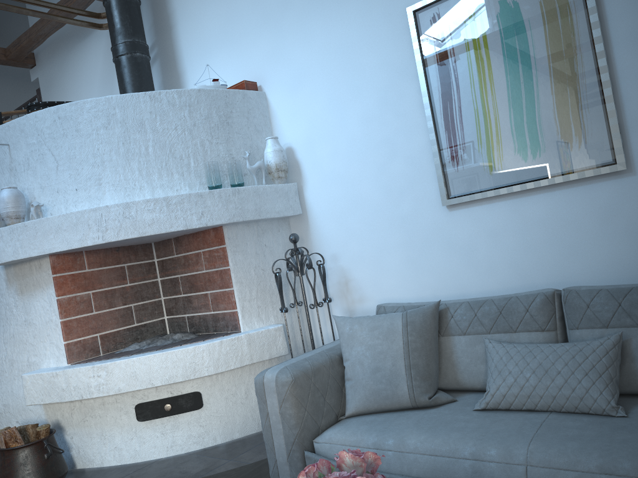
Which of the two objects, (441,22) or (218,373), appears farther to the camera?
(218,373)

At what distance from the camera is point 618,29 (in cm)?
262

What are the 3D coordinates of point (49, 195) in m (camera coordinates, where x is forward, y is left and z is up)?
(3.56, 1.74, 0.28)

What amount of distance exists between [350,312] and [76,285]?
1818 millimetres

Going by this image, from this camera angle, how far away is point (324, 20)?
3.65 metres

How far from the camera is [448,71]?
3.13 metres

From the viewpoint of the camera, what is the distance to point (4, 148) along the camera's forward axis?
3714mm

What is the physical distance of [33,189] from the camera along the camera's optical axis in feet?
11.8

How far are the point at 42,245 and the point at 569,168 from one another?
305 cm

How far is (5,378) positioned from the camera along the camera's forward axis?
383 cm

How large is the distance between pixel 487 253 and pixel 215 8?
281cm

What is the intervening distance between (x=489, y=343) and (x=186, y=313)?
2.31m

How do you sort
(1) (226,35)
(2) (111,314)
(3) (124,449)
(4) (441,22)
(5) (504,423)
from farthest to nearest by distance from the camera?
(1) (226,35) > (2) (111,314) > (3) (124,449) > (4) (441,22) > (5) (504,423)

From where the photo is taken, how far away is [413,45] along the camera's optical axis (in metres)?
3.24

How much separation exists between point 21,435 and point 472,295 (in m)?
2.80

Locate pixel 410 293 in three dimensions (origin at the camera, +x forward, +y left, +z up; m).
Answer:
(3.46, -0.57, -0.34)

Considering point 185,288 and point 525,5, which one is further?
point 185,288

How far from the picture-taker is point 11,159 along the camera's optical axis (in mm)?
3685

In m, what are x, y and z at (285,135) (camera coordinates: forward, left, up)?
(3.96, 0.24, 0.74)

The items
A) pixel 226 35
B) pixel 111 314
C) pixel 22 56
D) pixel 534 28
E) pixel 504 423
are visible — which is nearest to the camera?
pixel 504 423

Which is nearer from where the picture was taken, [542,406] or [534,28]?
[542,406]

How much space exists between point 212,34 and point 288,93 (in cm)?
94

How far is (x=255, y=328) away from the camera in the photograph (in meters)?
3.69
